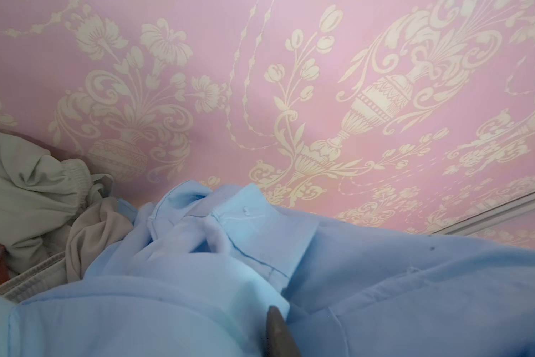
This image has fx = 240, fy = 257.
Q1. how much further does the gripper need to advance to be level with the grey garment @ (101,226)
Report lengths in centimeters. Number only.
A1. 15.1

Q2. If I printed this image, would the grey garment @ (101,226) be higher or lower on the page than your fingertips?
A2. higher

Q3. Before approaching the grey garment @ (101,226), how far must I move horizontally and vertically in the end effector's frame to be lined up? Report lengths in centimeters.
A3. left 15.2, down 6.9

